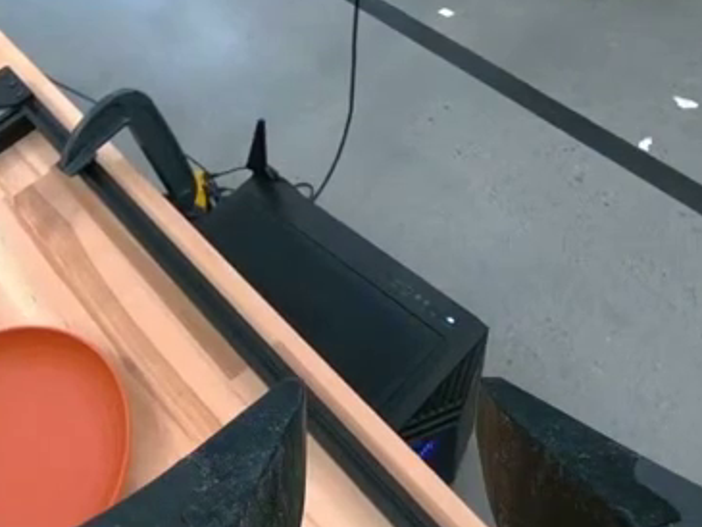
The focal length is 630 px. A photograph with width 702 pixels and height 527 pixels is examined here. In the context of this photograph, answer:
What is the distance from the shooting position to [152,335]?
476mm

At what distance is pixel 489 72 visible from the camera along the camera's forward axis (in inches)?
69.66

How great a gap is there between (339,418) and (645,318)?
1.121 metres

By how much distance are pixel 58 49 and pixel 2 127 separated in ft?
5.596

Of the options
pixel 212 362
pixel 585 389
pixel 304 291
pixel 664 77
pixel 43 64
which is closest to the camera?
pixel 212 362

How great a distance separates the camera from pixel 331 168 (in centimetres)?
165.5

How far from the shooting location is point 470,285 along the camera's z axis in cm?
142.9

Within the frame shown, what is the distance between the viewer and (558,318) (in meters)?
1.361

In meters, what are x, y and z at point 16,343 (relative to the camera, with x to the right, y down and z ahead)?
(-0.251, 0.060, 0.461)

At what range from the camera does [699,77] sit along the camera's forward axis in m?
1.664

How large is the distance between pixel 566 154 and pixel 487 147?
195mm

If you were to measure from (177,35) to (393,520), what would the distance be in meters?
1.958

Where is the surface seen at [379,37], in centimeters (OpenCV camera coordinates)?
(8.6, -67.3, 190.3)

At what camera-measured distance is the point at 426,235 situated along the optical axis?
1.516 metres

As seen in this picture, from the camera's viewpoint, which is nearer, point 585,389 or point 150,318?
point 150,318

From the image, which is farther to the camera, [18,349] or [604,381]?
[604,381]

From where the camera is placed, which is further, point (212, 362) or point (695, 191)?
point (695, 191)

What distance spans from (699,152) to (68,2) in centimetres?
205.4

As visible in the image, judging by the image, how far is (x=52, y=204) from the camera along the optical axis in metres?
0.560

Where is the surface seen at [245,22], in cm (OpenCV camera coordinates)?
(-33.7, -76.6, 201.8)

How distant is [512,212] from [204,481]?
1513 millimetres

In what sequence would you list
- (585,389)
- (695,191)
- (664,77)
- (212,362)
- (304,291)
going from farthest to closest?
(664,77)
(695,191)
(585,389)
(304,291)
(212,362)

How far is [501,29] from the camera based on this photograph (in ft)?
6.074
